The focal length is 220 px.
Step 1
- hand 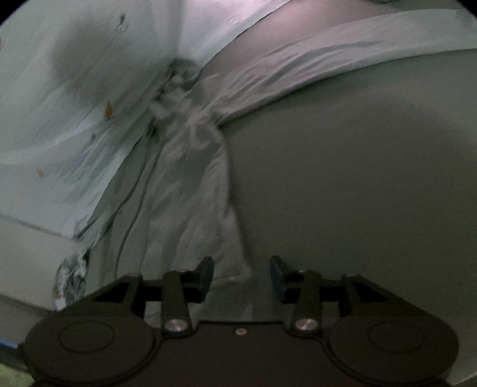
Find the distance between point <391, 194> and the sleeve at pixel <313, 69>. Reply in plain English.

Point <391, 194> and the sleeve at pixel <313, 69> are 6.8 inches apart.

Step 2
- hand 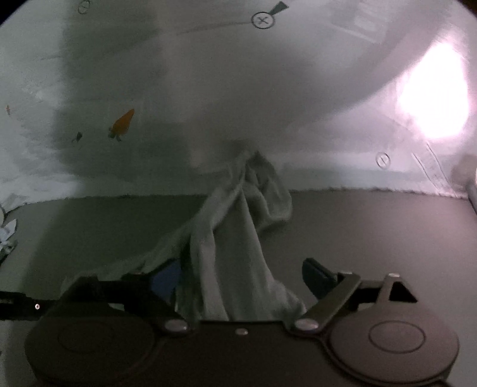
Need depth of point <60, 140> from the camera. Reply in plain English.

Point <60, 140> lies at roughly 11.7 inches from the camera.

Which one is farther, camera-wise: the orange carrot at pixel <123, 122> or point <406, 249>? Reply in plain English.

Of the pair the orange carrot at pixel <123, 122> and point <406, 249>, the one farther out is the orange carrot at pixel <123, 122>.

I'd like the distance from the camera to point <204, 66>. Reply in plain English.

The photo places point <204, 66> at a depth of 9.0 inches.

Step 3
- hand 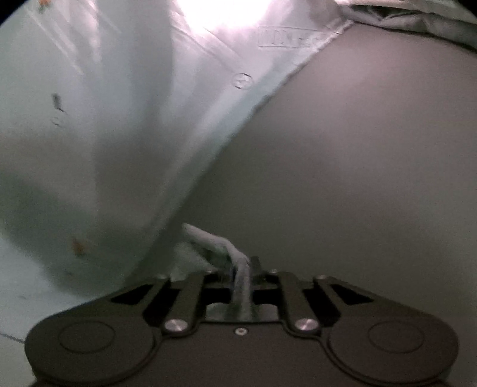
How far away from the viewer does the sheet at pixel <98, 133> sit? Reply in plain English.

The camera sees the sheet at pixel <98, 133> at a depth of 10.7 inches.

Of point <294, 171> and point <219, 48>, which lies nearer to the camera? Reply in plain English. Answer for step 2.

Of point <294, 171> and point <219, 48>, the lower depth value goes to point <219, 48>.

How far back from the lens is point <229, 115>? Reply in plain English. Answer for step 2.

Relative to the camera, point <229, 115> sits at a depth of 10.9 inches.

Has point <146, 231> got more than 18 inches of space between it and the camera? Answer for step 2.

No

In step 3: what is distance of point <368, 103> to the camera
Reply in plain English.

Point <368, 103> lies at roughly 7.3 inches from the camera.

